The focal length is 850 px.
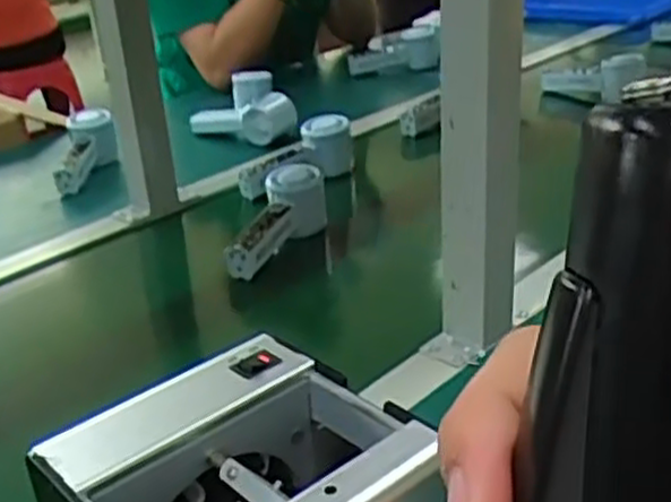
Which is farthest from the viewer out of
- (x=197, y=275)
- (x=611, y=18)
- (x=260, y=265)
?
(x=611, y=18)

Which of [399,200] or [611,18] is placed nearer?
[399,200]

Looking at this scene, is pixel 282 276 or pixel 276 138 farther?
pixel 276 138

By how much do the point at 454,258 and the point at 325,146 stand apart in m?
0.40

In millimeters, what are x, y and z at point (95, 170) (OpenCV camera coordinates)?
(-313, -105, 1115)

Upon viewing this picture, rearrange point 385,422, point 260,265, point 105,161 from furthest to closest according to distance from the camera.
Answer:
point 105,161
point 260,265
point 385,422

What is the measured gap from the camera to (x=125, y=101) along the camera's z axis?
0.93 m

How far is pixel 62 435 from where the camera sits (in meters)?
0.34

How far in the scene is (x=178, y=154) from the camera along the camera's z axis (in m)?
1.24

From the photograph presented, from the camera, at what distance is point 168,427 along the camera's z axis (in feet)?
1.17

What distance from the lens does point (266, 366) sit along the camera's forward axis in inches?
15.17

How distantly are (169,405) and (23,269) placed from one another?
1.763ft

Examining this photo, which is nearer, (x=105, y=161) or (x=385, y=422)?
(x=385, y=422)

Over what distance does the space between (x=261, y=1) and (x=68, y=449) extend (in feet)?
3.88

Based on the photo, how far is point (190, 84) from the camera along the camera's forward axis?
1.54 meters

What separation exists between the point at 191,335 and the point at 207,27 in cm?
63.7

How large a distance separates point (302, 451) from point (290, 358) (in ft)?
0.15

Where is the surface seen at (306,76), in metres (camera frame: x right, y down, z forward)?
(-0.054, -0.321, 1.583)

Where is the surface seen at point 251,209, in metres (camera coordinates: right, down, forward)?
(-0.097, -0.048, 0.996)

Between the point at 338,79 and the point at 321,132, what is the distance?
58.4 centimetres

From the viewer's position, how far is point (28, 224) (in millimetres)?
964

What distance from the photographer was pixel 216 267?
985mm

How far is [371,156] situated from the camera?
1174 millimetres
